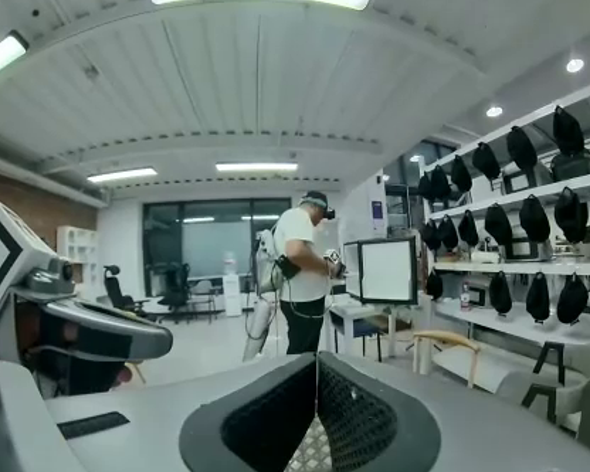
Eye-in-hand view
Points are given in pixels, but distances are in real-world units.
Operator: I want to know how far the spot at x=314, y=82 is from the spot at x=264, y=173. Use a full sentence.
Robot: The direct distance between the spot at x=314, y=82 and the spot at x=264, y=173 works out to 8.2 ft.
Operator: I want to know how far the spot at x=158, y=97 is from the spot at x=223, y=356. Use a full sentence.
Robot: The direct distance between the spot at x=158, y=97 and the spot at x=223, y=356 works out to 9.8 ft.
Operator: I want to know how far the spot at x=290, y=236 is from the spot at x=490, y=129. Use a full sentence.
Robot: The direct distance between the spot at x=290, y=236 and the spot at x=490, y=129 works out to 23.0 ft.
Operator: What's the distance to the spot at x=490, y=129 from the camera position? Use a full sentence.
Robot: The depth of the spot at x=490, y=129 is 14.3 ft.
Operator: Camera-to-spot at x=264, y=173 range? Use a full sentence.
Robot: Judging by eye, the spot at x=264, y=173 is 14.0 ft from the camera.
